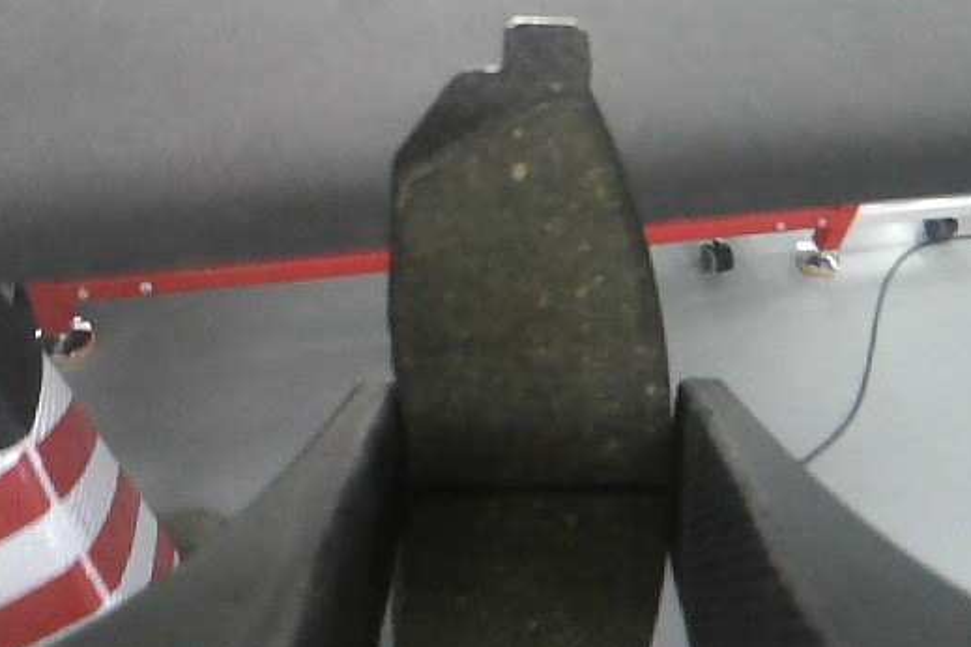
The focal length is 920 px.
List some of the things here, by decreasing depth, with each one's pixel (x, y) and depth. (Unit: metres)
small black object: [943, 229], 1.901 m
small black object: [717, 255], 1.690 m

